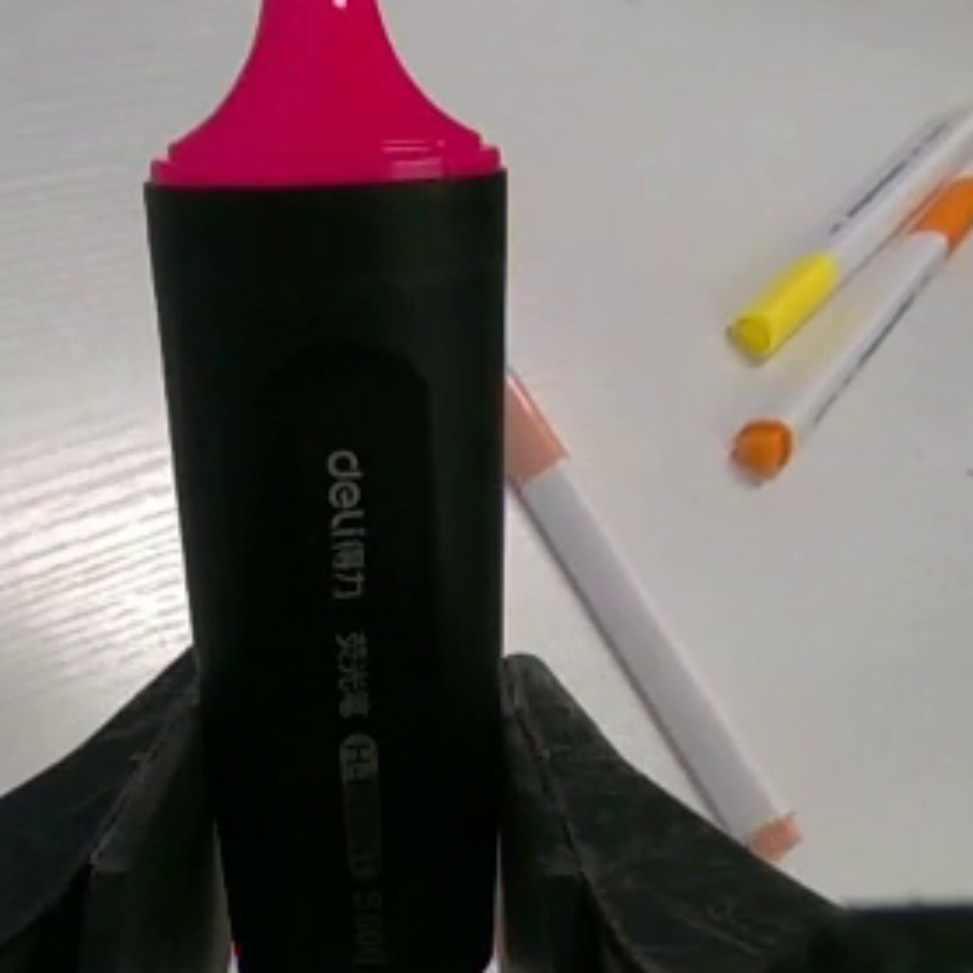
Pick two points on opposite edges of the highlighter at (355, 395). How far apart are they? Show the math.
Actual size: about 2.6 cm
Edge pixels: (168, 406), (503, 387)
Size in pixels = sqrt((503 - 168)^2 + (406 - 387)^2) = 336 px
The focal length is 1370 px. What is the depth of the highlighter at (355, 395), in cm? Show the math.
Depth = focal length * actual size / size in pixels = 1370 * 2.6 / 336 = 10.6 cm
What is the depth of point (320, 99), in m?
0.097
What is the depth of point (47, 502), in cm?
25.9
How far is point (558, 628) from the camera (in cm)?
28.4
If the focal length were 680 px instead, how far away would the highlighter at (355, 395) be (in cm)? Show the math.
Depth = focal length * actual size / size in pixels = 680 * 2.6 / 336 = 5.3 cm
